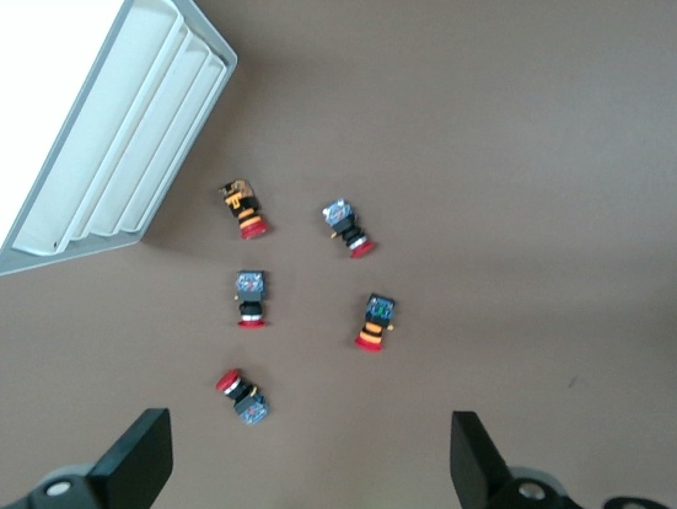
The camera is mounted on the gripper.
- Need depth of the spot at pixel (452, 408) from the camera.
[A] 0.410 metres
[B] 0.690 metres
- B
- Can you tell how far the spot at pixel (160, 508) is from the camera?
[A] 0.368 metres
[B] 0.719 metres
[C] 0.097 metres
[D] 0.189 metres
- B
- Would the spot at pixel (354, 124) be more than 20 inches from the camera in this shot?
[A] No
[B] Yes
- B
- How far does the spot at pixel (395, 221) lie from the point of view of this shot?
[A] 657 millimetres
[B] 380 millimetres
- A
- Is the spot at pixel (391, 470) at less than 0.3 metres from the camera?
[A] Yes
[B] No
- B
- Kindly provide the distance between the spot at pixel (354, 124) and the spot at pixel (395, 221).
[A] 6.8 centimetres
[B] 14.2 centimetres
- B
